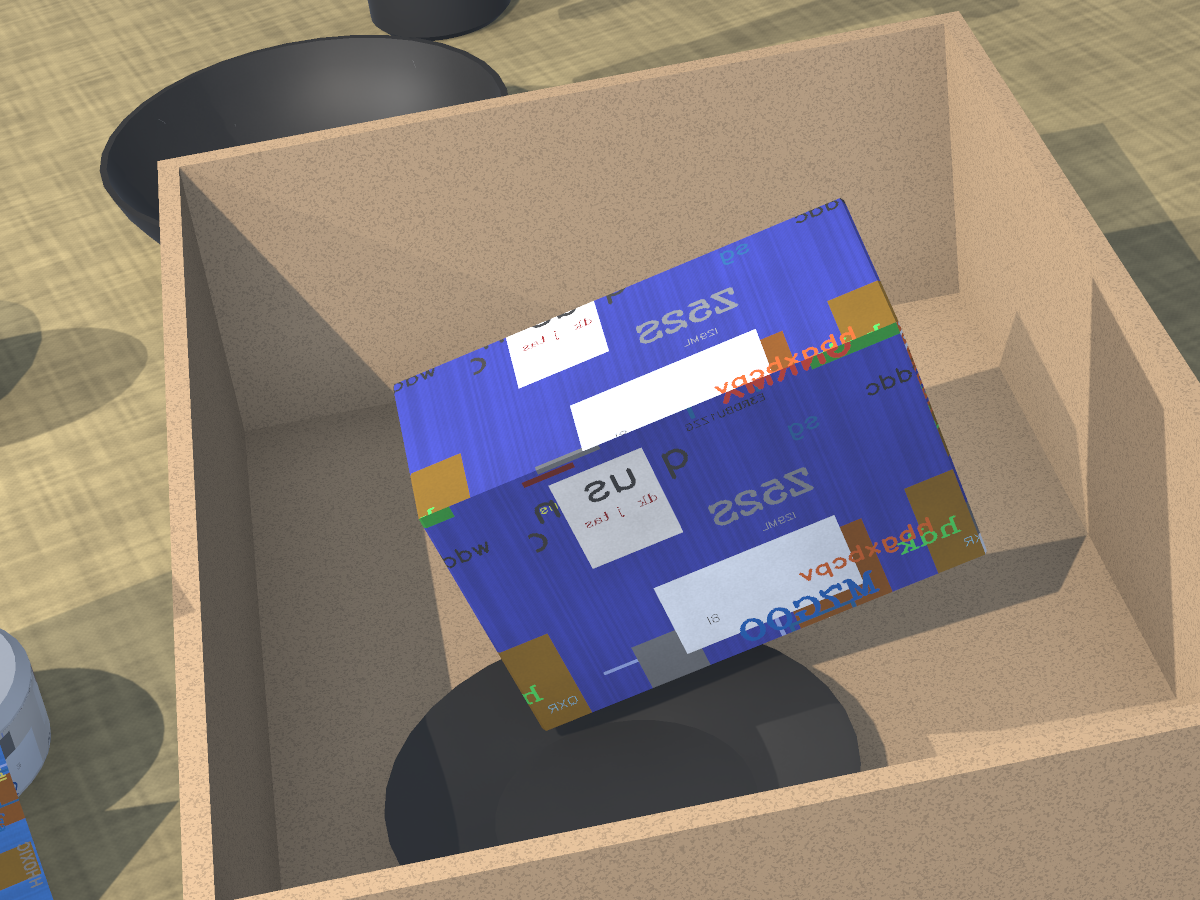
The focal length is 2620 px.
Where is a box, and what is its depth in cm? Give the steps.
Location: (686, 467)
Edge pixels: (445, 563), (918, 373)
Span in the image = √((918 - 445)² + (563 - 373)²) = 510 px
Actual span ≈ 15.0 cm
Depth = focal length · actual span / span in the image = 2620 · 15.0 / 510 = 77.1 cm
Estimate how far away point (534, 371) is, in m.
0.79
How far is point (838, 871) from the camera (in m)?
0.65
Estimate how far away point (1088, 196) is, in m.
1.08
